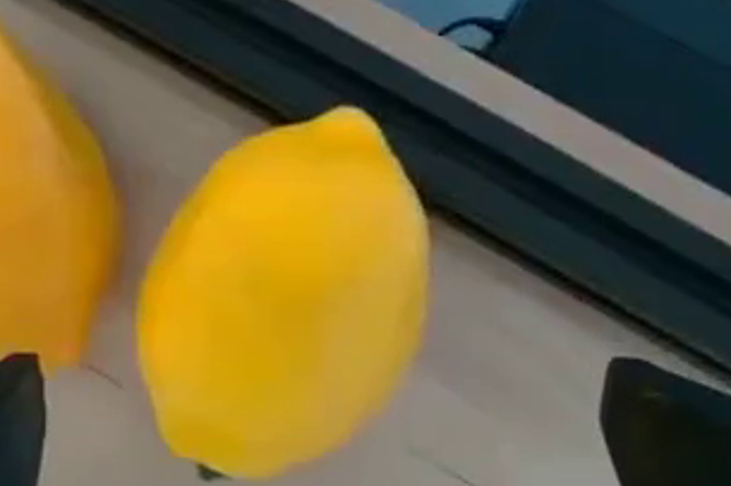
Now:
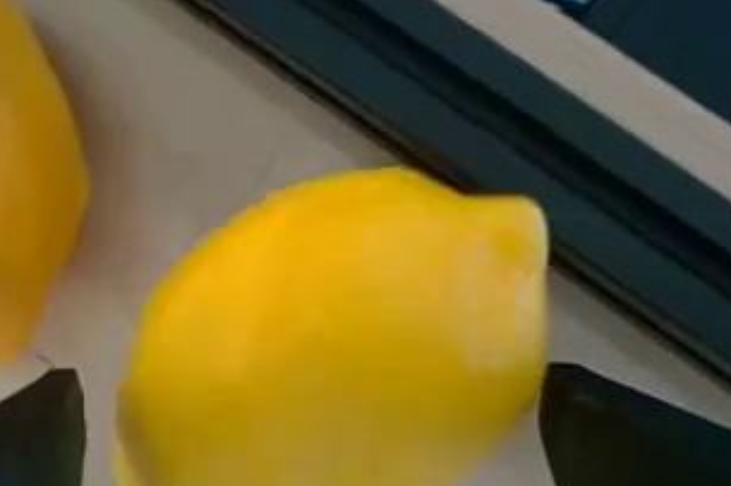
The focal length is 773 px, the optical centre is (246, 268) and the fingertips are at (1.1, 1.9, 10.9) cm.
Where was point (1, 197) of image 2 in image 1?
[68, 227]
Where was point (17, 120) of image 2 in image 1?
[77, 166]
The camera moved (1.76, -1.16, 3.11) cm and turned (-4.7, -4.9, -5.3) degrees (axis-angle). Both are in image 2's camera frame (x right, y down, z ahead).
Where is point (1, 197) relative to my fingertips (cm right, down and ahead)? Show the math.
Match in image 1: (68, 227)
Lens distortion: small
Without the rotation = (68, 227) rotated by (4.7, 4.9, 5.3) degrees = (143, 151)
Parallax in x = 143 - 1 = 142 px
Pixels from centre = 143 - 246 = -103 px
Depth = (focal length * move right - pixels from centre * move ahead) / parallax = (773 * 1.76 - (-103) * 3.11) / 142 = (1360.48 - (-320.33)) / 142 = 1680.81 / 142 = 11.8 cm
Right of the camera = (x - centre x) * depth / focal length = (1 - 246) * 11.8 / 773 = -3.7 cm
Down from the camera = (y - centre y) * depth / focal length = (197 - 268) * 11.8 / 773 = -1.1 cm
From the fingertips = (right, down, depth) - fingertips = (-3.7, -1.1, 11.8) - (1.1, 1.9, 10.9) = (-4.8, -3.0, 0.9) cm
Is that point where the fingertips would close? no
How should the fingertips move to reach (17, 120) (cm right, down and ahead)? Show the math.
Match in image 1: (77, 166)
Lens distortion: small
Without the rotation = (77, 166) rotated by (4.7, 4.9, 5.3) degrees = (156, 90)
Parallax in x = 156 - 17 = 139 px
Pixels from centre = 156 - 246 = -90 px
Depth = (focal length * move right - pixels from centre * move ahead) / parallax = (773 * 1.76 - (-90) * 3.11) / 139 = (1360.48 - (-279.9)) / 139 = 1640.38 / 139 = 11.8 cm
Right of the camera = (x - centre x) * depth / focal length = (17 - 246) * 11.8 / 773 = -3.5 cm
Down from the camera = (y - centre y) * depth / focal length = (120 - 268) * 11.8 / 773 = -2.3 cm
From the fingertips = (right, down, depth) - fingertips = (-3.5, -2.3, 11.8) - (1.1, 1.9, 10.9) = (-4.6, -4.2, 0.9) cm
Is that point where the fingertips would close? no
